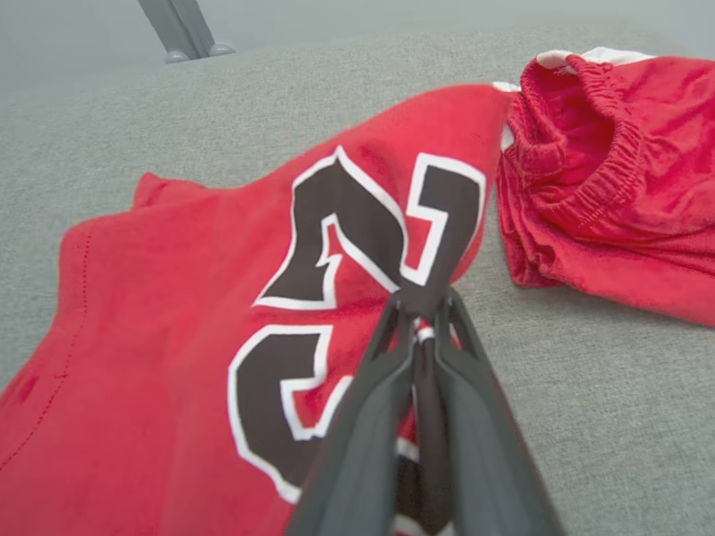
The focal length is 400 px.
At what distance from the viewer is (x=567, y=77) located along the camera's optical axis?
21.2 centimetres

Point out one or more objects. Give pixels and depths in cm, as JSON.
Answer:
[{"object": "cloth", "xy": [157, 341], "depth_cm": 18.5}]

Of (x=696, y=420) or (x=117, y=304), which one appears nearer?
(x=696, y=420)

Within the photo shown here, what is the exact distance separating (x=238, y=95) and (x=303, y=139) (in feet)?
0.264

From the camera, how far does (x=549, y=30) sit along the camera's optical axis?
323 mm

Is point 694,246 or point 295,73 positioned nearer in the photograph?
point 694,246

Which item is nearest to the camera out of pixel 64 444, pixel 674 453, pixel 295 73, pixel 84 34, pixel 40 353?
pixel 674 453

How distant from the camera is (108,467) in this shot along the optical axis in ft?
0.542

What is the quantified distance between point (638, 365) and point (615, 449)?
0.129 ft

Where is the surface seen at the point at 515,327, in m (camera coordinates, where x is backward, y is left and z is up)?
(-0.181, -0.074, -0.028)

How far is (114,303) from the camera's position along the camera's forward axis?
19.6 centimetres

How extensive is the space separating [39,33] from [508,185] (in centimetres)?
72.5

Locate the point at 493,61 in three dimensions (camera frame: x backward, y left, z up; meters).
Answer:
(-0.298, -0.104, 0.159)

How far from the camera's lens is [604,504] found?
0.143m

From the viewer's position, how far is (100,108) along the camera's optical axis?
323 mm

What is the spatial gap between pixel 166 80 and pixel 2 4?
44.7 cm

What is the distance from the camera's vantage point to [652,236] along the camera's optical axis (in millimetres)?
163

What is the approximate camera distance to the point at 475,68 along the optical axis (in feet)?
0.960
